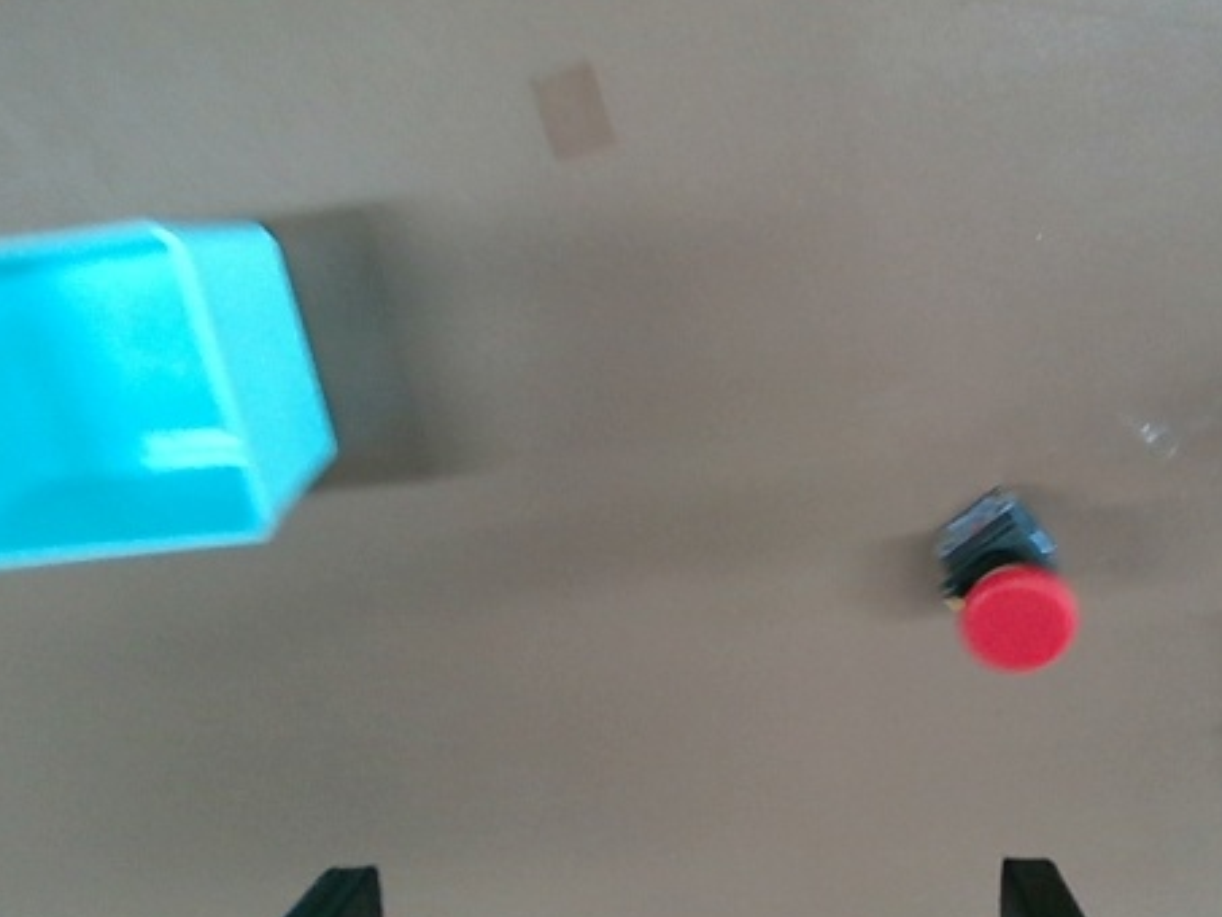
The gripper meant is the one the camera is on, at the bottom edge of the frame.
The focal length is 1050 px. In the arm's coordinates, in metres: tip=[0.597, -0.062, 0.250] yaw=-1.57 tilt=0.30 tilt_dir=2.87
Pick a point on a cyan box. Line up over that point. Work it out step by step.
Cyan box: at (103, 387)
Going straight down, the gripper lands at: (788, 406)
Gap right in the image ≈ -0.277 m
Gap up in the image ≈ 0.010 m
Image right, in the arm's axes = (cos(yaw), sin(yaw)) = (cos(-1.57), sin(-1.57)) = (0.001, -1.000)
Image up, in the arm's axes = (-sin(yaw), cos(yaw)) = (1.000, 0.001)
Move = gap right × image right + gap up × image up = -0.277 × (0.001, -1.000) + 0.010 × (1.000, 0.001) = (0.010, 0.277) m
New position = tip + move = (0.597, -0.062) + (0.010, 0.277) = (0.607, 0.215) m
Length of the move = √(0.010² + 0.277²) = 0.277 m
Lined up before the move (within 0.02 m)? 0.277 ≥ 0.02, so no
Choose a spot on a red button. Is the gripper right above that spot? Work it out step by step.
Red button: at (1021, 613)
Going straight down, the gripper lands at: (788, 406)
Gap right in the image ≈ 0.081 m
Gap up in the image ≈ -0.049 m
Image right, in the arm's axes = (cos(yaw), sin(yaw)) = (cos(-1.57), sin(-1.57)) = (0.001, -1.000)
Image up, in the arm's axes = (-sin(yaw), cos(yaw)) = (1.000, 0.001)
Move = gap right × image right + gap up × image up = 0.081 × (0.001, -1.000) + (-0.049) × (1.000, 0.001) = (-0.049, -0.081) m
New position = tip + move = (0.597, -0.062) + (-0.049, -0.081) = (0.548, -0.143) m
Length of the move = √((-0.049)² + (-0.081)²) = 0.095 m
Lined up (within 0.02 m)? 0.095 ≥ 0.02, so no
